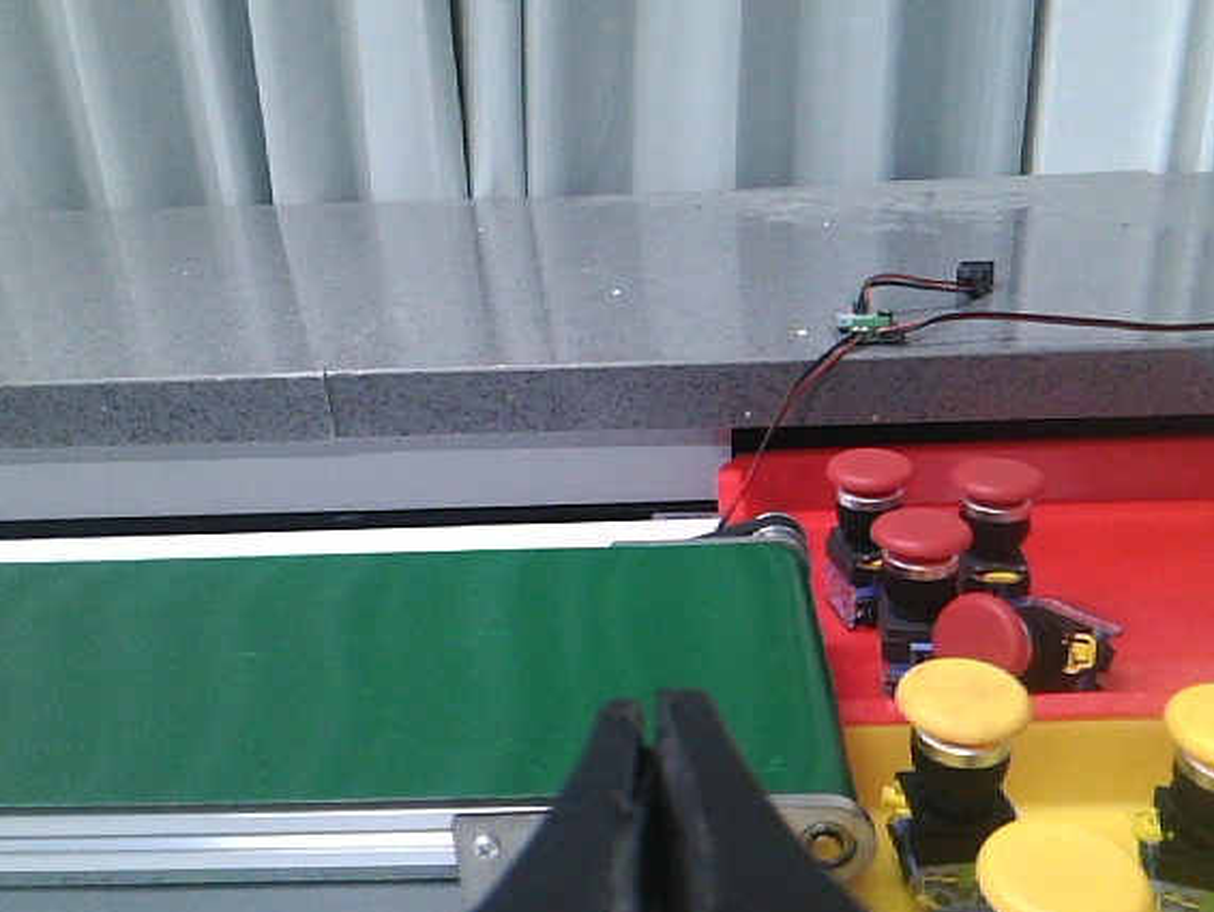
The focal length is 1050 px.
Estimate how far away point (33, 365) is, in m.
0.613
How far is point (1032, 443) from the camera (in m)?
0.589
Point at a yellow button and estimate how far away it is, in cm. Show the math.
Position in the image: (966, 702)
Opposite edges: (899, 680), (1025, 722)
Apparent size = √((1025 − 899)² + (722 − 680)²) = 133 px
Actual size ≈ 3.7 cm
Distance from the camera = focal length × actual size / apparent size = 1050 × 3.7 / 133 = 29.2 cm
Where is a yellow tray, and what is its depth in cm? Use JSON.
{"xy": [1090, 773], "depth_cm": 37.6}
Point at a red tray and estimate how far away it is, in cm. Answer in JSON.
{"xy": [1195, 541], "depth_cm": 55.4}
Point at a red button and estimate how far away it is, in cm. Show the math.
Position in the image: (981, 627)
Opposite edges: (938, 618), (1031, 642)
Apparent size = √((1031 − 938)² + (642 − 618)²) = 96 px
Actual size ≈ 3.4 cm
Distance from the camera = focal length × actual size / apparent size = 1050 × 3.4 / 96 = 37.2 cm
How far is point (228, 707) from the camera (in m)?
0.340
